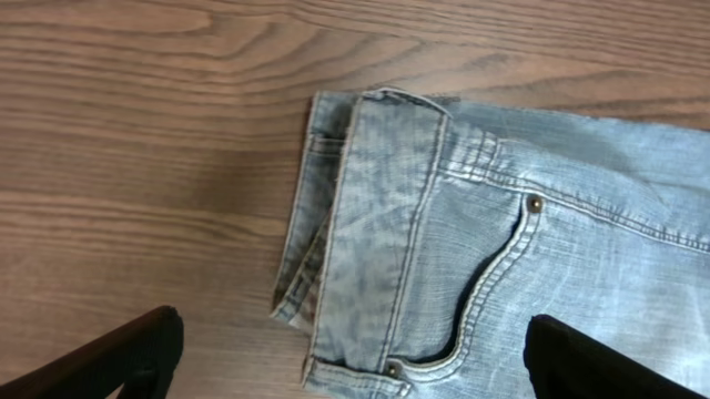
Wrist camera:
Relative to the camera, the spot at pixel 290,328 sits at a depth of twenty-five centimetres.
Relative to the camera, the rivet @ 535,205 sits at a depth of twenty-three centimetres.
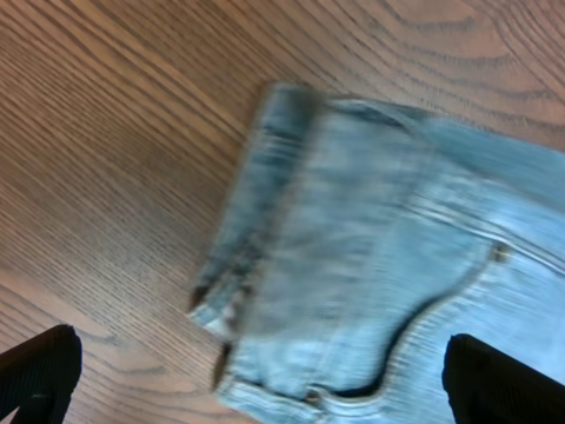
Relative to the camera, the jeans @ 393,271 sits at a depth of twenty-four centimetres.
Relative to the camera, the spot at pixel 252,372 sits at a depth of twenty-six centimetres.
